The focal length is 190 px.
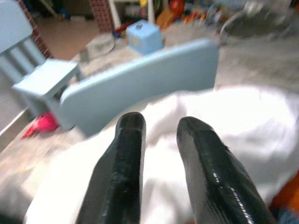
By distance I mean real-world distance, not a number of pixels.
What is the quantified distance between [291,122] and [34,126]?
4.003 feet

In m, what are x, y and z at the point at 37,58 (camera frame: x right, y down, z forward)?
(-0.655, -0.312, 1.097)

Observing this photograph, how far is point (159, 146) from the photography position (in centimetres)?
20.9

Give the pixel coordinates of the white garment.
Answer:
[224, 126]

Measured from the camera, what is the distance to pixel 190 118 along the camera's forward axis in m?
0.10

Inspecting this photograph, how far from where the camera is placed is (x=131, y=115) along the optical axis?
97mm

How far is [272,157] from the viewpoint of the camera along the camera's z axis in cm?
23.1

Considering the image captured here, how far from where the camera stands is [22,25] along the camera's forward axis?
100.7 cm

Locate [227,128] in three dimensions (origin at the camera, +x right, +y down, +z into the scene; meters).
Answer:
(0.103, 0.022, 0.249)

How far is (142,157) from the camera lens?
7.2 cm

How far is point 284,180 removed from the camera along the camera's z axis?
0.24m

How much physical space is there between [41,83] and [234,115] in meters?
1.01

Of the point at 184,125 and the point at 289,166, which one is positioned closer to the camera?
the point at 184,125

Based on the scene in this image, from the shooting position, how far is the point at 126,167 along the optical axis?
0.195 ft

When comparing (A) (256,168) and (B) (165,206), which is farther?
(A) (256,168)

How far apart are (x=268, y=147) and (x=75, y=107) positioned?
0.33 meters

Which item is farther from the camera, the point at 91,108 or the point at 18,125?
the point at 18,125

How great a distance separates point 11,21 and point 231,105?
1.17 meters
